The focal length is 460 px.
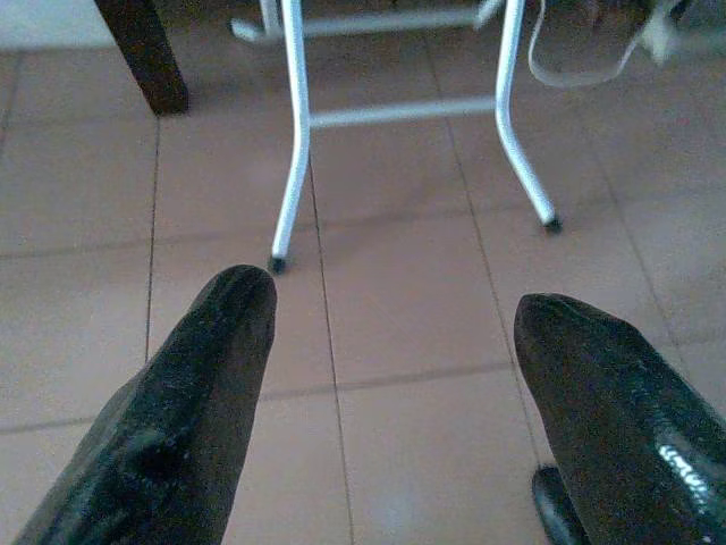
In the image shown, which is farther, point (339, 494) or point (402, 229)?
point (402, 229)

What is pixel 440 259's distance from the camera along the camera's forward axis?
0.82m

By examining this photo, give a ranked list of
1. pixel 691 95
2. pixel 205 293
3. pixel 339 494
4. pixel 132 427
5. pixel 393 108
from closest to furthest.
1. pixel 132 427
2. pixel 205 293
3. pixel 339 494
4. pixel 393 108
5. pixel 691 95

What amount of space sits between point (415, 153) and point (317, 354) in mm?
431

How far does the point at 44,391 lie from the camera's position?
2.366 ft

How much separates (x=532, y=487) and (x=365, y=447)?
25.3 centimetres

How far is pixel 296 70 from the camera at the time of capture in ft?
2.33

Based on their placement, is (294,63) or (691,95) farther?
(691,95)

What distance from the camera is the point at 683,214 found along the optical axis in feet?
2.85

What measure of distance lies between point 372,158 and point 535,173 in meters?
0.32

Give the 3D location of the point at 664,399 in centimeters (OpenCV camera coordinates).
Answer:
(4.0, 1.8, 6.2)

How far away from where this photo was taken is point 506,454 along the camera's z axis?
2.286 ft

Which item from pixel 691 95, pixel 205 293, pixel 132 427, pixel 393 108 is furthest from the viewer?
pixel 691 95

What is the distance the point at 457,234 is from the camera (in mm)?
841

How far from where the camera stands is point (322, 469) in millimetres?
685

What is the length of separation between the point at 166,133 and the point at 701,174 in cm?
105.7

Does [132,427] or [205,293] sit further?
[205,293]

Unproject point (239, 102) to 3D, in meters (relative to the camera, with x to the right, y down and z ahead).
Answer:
(-0.256, -0.339, 0.942)

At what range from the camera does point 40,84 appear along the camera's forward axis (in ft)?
3.14

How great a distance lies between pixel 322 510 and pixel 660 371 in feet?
2.27

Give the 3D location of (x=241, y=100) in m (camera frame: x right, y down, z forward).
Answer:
(-0.254, -0.344, 0.944)

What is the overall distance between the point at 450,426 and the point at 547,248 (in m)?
0.36

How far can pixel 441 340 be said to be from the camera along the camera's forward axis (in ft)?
2.51
